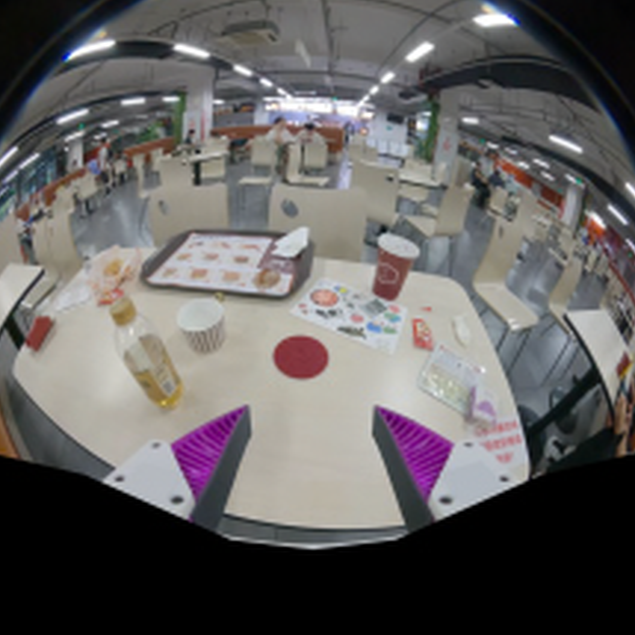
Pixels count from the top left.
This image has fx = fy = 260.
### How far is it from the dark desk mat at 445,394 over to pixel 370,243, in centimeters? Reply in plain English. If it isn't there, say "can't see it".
can't see it

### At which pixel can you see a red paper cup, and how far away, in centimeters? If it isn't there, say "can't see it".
394,267, 49.5 centimetres

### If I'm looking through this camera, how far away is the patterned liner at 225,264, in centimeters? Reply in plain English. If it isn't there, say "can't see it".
Looks like 59.6 centimetres.

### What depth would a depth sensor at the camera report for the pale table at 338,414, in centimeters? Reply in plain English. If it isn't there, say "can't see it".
34.6 centimetres.

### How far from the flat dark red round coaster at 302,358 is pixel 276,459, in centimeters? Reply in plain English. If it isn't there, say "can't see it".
My estimate is 17.2 centimetres.

